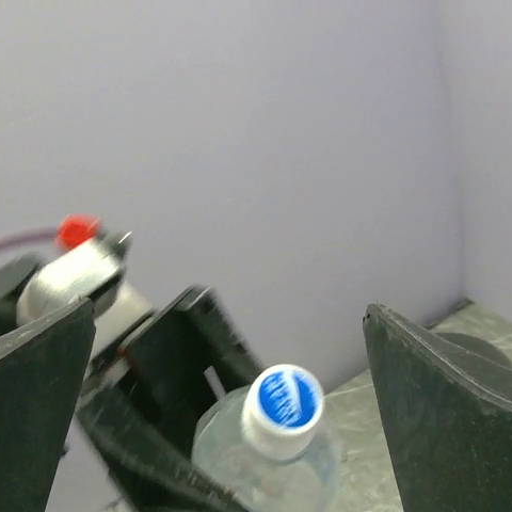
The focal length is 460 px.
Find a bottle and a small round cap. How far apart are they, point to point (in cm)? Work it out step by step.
Bottle: pixel (268, 448), depth: about 19.1 cm
Small round cap: pixel (284, 400), depth: about 18.6 cm
Gap in the image plane: about 2.2 cm
Depth gap = 19.1 - 18.6 = 0.5 cm
Total distance = sqrt(gap in the image plane^2 + depth gap^2) = sqrt(2.2^2 + 0.5^2) = 2.3 cm
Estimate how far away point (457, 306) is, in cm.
95.5
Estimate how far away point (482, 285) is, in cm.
90.6
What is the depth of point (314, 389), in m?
0.19
